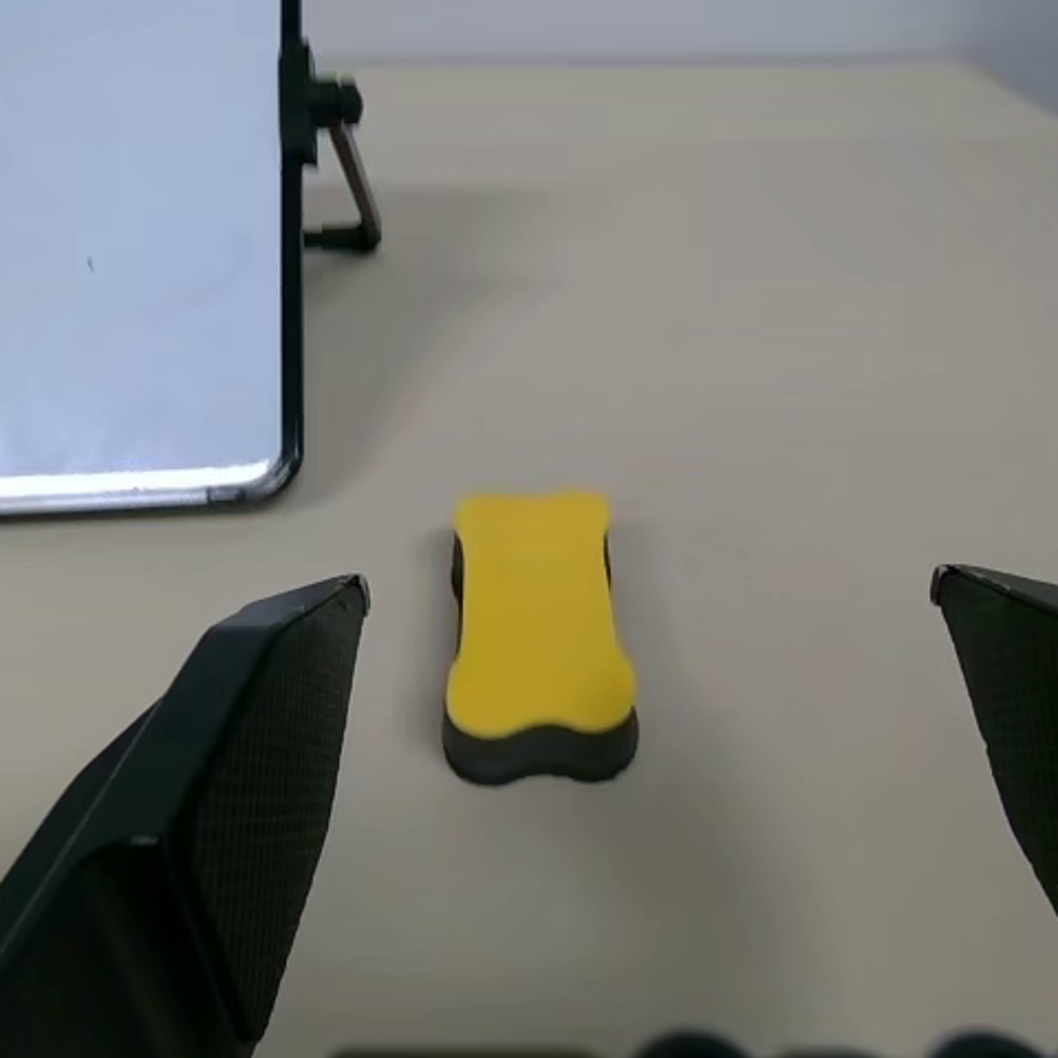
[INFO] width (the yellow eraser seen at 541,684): 0.031 m
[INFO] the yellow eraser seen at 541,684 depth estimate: 0.165 m
